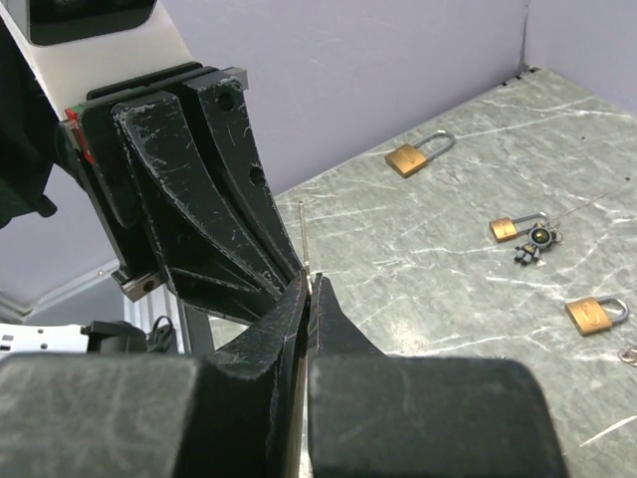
real distance the surface at 253,241 to the surface at 506,132: 594 millimetres
camera-nearest of the surface at 235,291 and the surface at 506,132: the surface at 235,291
the surface at 510,409 or the surface at 221,34 nearer camera: the surface at 510,409
range to the surface at 604,220: 496 millimetres
the surface at 253,241 z-depth: 162 millimetres
Euclidean distance the surface at 604,220 to the surface at 510,409: 579 millimetres
